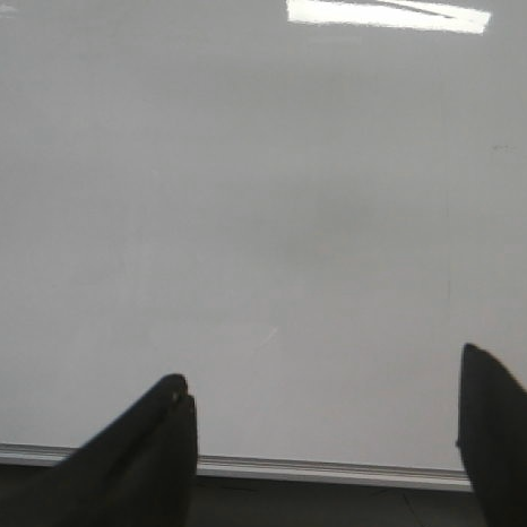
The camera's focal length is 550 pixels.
Fingertips: closer than 60 centimetres to the whiteboard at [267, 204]? Yes
